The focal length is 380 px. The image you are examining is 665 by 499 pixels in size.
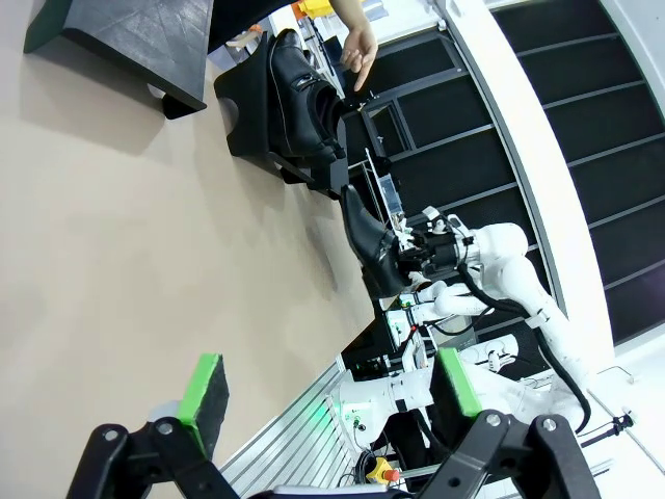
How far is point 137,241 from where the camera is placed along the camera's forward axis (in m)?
0.324

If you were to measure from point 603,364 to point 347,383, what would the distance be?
4.441m

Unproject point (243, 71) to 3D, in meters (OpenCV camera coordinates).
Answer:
(-0.150, -0.313, 0.578)

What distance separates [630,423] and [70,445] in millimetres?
869

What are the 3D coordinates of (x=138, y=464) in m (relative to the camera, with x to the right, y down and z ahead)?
(-0.056, 0.060, 0.087)

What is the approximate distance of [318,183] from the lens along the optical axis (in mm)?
955

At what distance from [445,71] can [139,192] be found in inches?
205.14

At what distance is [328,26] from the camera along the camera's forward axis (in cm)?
408.4

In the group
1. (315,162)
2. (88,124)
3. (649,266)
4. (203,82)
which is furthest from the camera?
(649,266)

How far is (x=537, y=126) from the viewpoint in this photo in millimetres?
3983

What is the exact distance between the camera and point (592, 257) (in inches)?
149.75

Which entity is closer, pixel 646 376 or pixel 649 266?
pixel 646 376

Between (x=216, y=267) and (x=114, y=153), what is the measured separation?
18.5 cm

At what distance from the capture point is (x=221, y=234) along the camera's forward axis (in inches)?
18.98

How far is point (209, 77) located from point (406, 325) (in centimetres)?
186.1

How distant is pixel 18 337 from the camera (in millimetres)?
179

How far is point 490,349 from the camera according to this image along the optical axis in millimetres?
3064

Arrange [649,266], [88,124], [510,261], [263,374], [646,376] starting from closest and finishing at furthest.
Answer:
[88,124]
[263,374]
[510,261]
[646,376]
[649,266]

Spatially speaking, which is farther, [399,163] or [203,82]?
[399,163]

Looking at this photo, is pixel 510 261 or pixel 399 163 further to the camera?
pixel 399 163

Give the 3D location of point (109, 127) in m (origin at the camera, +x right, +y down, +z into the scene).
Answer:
(-0.224, -0.128, 0.318)

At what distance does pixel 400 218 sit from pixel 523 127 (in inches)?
77.24

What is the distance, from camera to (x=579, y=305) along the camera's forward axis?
3.854m
